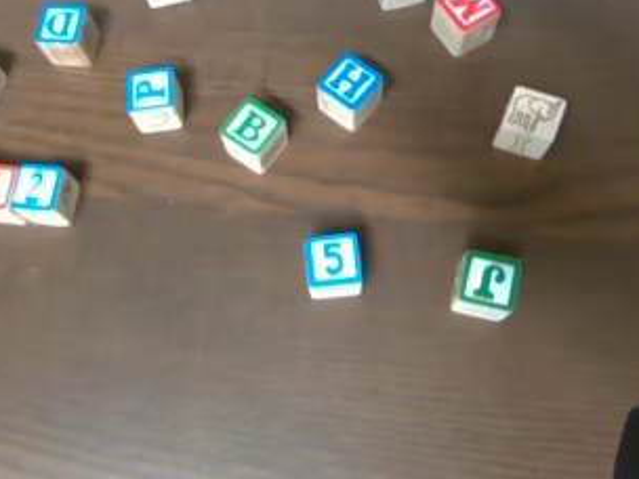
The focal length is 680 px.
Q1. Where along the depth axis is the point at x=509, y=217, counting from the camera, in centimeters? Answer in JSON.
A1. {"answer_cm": 42.1}

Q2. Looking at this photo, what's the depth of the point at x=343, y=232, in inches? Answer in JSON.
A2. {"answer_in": 16.6}

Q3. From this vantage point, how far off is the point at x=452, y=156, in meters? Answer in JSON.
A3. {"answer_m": 0.434}

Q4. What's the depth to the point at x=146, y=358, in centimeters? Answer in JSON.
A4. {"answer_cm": 40.4}

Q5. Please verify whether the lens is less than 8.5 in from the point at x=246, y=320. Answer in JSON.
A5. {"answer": false}

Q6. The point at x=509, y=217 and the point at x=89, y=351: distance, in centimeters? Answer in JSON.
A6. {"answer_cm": 26.7}

